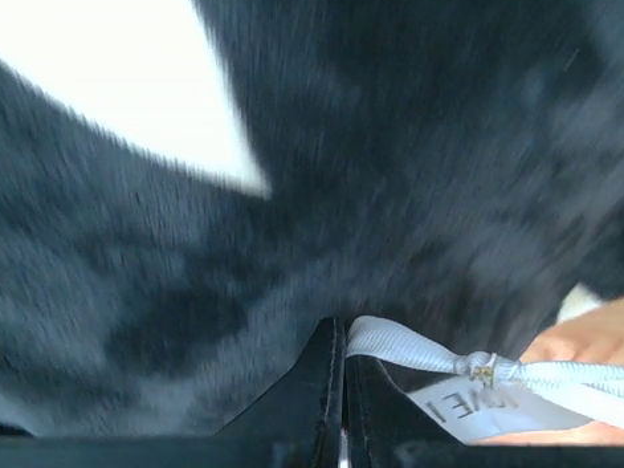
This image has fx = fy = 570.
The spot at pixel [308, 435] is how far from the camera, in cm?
8.0 centimetres

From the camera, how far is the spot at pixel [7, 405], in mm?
153 millimetres

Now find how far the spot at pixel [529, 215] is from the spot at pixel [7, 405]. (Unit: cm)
14.6 centimetres

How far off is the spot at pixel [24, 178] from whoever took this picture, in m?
0.116 metres

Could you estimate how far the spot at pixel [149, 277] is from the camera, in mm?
131 millimetres

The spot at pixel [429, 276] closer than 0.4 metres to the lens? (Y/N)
Y

